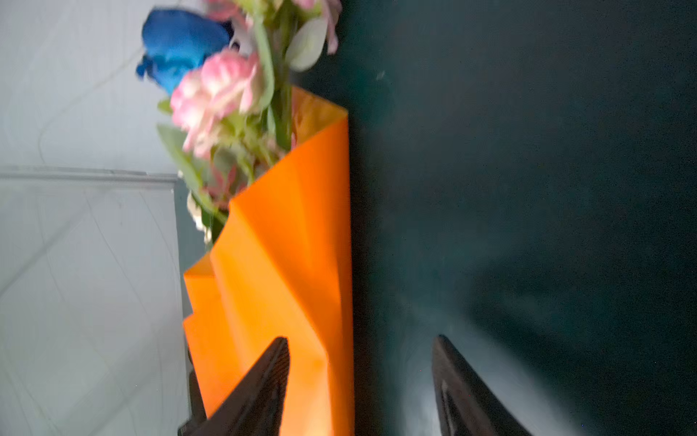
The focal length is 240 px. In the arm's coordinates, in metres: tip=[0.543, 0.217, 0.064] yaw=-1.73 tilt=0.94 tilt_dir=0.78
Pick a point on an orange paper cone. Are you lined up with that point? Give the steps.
Orange paper cone: pixel (269, 285)
Where the gripper would land if lowered straight down: (416, 319)
Error right in the picture ~ -0.057 m
Error up in the picture ~ 0.014 m
Picture right, in the arm's axes = (cos(yaw), sin(yaw)) = (cos(-1.73), sin(-1.73)) = (-0.159, -0.987)
Picture up, in the arm's axes = (-sin(yaw), cos(yaw)) = (0.987, -0.159)
Move = error right * picture right + error up * picture up = -0.057 * (-0.159, -0.987) + 0.014 * (0.987, -0.159) = (0.023, 0.054) m
New position = tip + move = (0.543, 0.217) + (0.023, 0.054) = (0.566, 0.271) m
Distance to move = sqrt(0.023**2 + 0.054**2) = 0.059 m
Lined up (within 0.02 m)? 0.059 >= 0.02, so no
